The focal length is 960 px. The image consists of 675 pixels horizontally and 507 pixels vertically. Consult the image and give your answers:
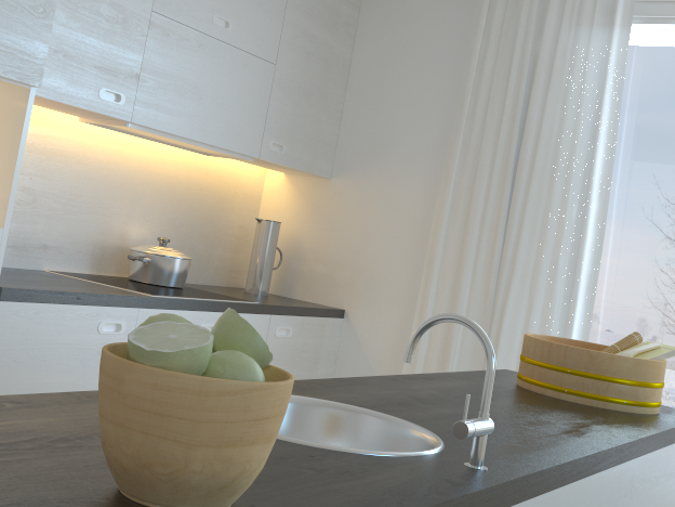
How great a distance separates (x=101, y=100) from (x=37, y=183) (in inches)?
20.4

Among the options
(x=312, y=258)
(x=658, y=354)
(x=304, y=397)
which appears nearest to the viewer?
(x=304, y=397)

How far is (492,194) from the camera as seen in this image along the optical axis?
4.11 m

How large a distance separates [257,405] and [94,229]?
121 inches

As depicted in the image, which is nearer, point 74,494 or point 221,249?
point 74,494

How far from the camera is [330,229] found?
4.60 m

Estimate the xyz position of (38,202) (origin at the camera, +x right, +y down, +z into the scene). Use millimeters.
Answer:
(-1140, -196, 3619)

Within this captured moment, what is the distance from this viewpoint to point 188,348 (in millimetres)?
937

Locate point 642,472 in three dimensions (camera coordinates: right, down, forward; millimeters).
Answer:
(648, 464, 2100)

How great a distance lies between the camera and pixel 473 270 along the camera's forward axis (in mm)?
4135

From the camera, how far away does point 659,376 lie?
2525 millimetres

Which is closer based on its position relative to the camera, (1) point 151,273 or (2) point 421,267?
(1) point 151,273

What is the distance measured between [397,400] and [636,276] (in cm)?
226

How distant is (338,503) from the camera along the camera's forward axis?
1112 millimetres

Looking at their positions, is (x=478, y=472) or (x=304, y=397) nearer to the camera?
(x=478, y=472)

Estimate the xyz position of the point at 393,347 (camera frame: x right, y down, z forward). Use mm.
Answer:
(251, 420, 4383)

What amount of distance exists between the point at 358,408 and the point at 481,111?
2650mm

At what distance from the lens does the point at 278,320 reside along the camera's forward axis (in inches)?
160

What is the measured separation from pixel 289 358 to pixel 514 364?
0.95 m

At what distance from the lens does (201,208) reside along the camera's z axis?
4442 millimetres

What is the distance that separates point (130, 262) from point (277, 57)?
1.08m

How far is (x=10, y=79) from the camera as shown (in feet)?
8.96

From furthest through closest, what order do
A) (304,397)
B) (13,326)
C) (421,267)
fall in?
(421,267)
(13,326)
(304,397)
